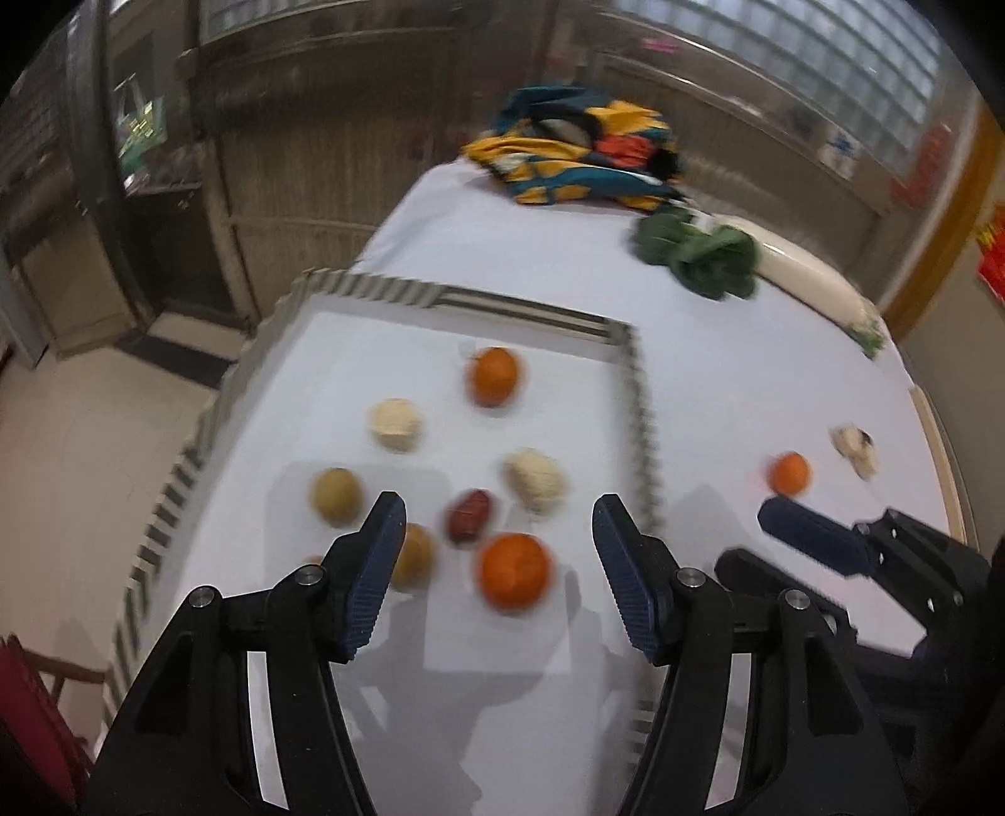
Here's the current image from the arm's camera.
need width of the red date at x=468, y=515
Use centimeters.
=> 1.9cm.
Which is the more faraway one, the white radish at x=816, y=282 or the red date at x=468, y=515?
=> The white radish.
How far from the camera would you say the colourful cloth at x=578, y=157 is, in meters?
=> 0.393m.
